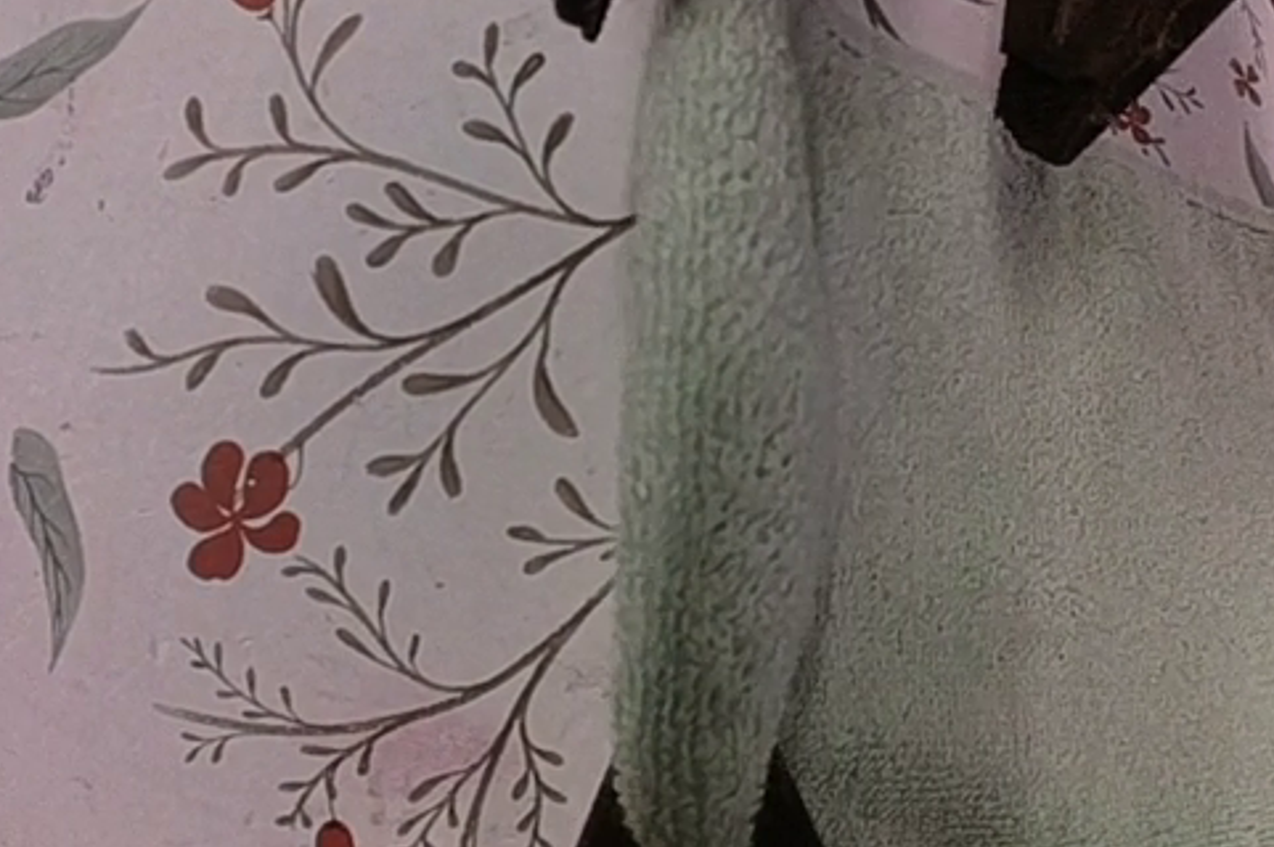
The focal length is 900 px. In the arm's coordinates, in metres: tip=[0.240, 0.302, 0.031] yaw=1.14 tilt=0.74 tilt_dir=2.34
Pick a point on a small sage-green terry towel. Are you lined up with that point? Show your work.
Small sage-green terry towel: pixel (1134, 445)
Where the gripper would land if it went straight down: (647, 716)
Error right in the picture ≈ 0.089 m
Error up in the picture ≈ 0.036 m
Picture right, in the arm's axes = (cos(yaw), sin(yaw)) = (cos(1.14), sin(1.14)) = (0.418, 0.909)
Picture up, in the arm's axes = (-sin(yaw), cos(yaw)) = (-0.909, 0.418)
Move = error right × picture right + error up × picture up = 0.089 × (0.418, 0.909) + 0.036 × (-0.909, 0.418) = (0.004, 0.096) m
New position = tip + move = (0.240, 0.302) + (0.004, 0.096) = (0.244, 0.398) m
Distance to move = √(0.004² + 0.096²) = 0.096 m
Lined up (within 0.02 m)? 0.096 ≥ 0.02, so no
